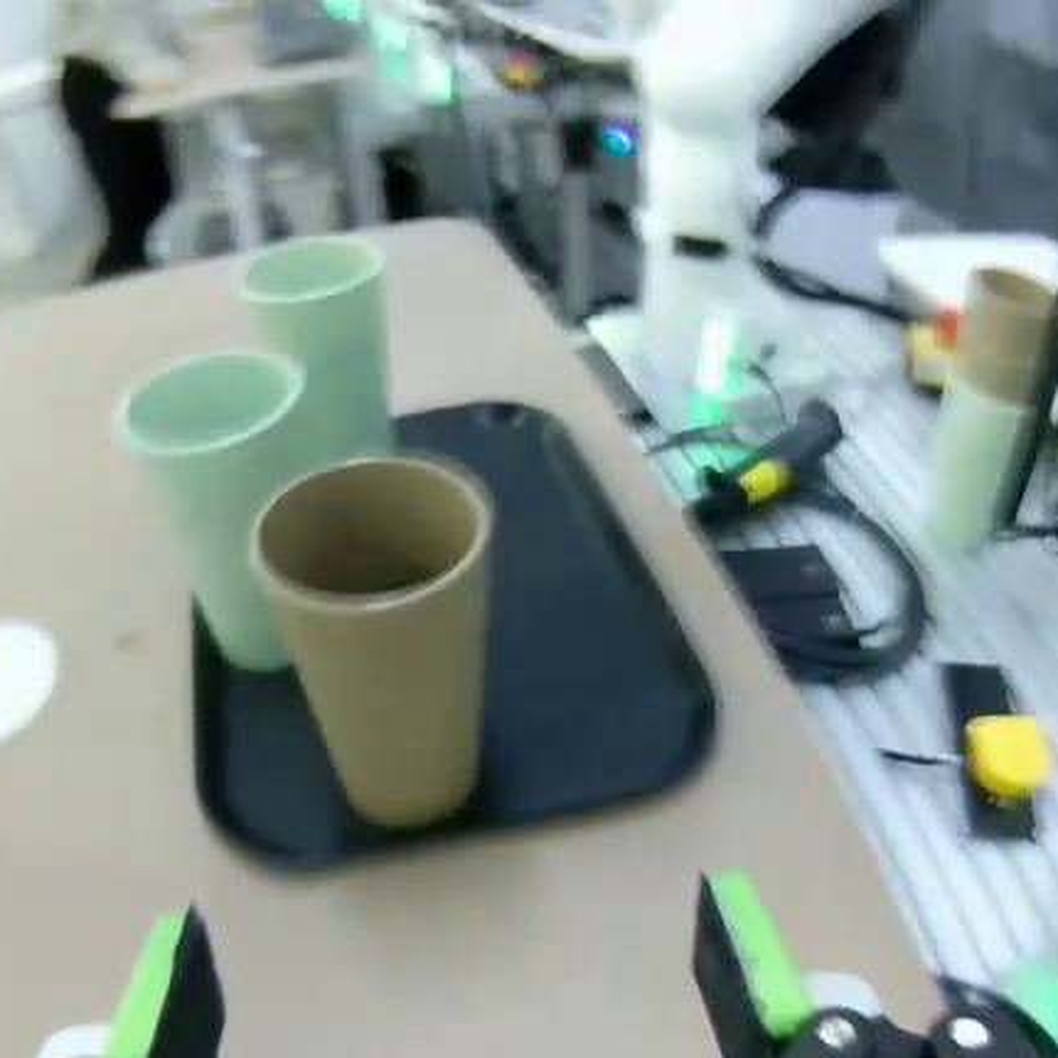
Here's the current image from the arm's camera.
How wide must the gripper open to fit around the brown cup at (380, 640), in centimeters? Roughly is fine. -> 8
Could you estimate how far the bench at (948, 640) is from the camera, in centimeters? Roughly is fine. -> 63
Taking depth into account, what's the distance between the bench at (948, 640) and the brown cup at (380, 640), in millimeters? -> 557
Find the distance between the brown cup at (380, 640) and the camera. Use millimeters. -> 305
